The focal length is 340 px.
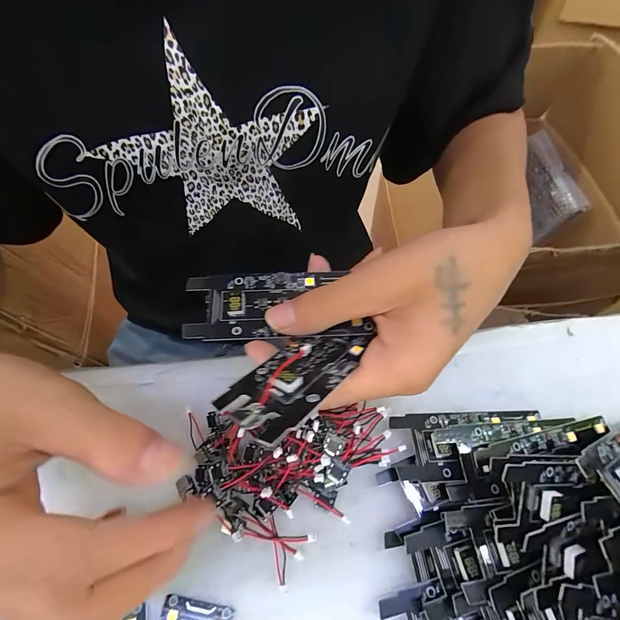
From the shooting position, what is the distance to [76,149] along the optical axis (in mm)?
234

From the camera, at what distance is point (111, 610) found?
12.3cm

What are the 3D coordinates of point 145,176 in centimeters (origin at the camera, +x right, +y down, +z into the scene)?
(-13.2, -10.6, 27.0)

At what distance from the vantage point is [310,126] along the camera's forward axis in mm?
243

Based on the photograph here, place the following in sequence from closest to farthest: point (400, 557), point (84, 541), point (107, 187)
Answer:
point (84, 541) → point (400, 557) → point (107, 187)

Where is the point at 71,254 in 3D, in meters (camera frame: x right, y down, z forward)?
(-0.392, -0.091, 0.554)

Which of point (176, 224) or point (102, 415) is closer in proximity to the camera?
point (102, 415)

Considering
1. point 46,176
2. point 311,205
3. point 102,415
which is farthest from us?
point 311,205

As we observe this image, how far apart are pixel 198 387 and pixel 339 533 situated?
132mm

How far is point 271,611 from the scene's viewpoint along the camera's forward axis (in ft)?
0.578

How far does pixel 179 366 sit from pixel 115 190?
0.150m

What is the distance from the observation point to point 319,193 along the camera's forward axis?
0.315 m

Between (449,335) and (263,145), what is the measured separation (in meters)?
0.202

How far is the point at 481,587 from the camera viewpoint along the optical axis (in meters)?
0.155

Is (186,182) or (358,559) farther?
(186,182)

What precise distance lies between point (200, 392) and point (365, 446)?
0.122 meters

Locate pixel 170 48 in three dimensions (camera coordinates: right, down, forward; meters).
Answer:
(-0.082, -0.154, 0.199)

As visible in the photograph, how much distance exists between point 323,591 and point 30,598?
13.1 centimetres

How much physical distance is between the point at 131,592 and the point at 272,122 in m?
0.271

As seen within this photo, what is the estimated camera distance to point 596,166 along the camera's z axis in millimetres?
788

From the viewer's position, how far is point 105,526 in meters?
0.120

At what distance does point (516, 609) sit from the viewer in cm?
15.4
